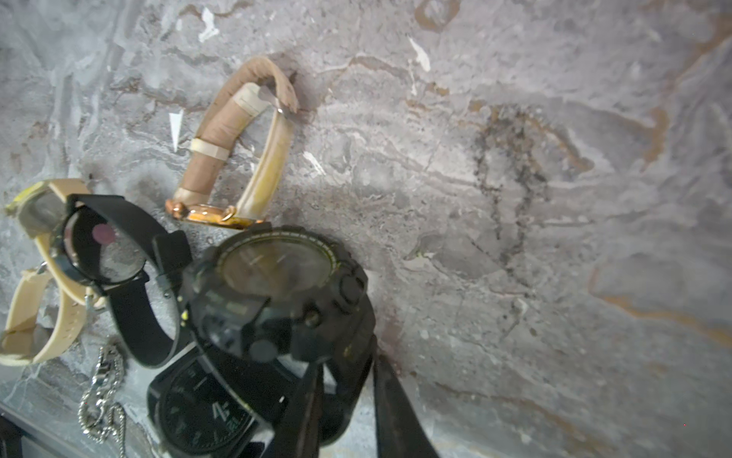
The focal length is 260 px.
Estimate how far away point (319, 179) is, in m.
0.11
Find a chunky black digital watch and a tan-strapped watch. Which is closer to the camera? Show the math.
Chunky black digital watch: at (273, 301), depth ≈ 7.1 cm
Tan-strapped watch: at (242, 99), depth ≈ 10.8 cm
Comparison: 7.1 < 10.8
Closer to the camera: chunky black digital watch
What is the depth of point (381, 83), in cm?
10.0
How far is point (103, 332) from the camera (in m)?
0.18
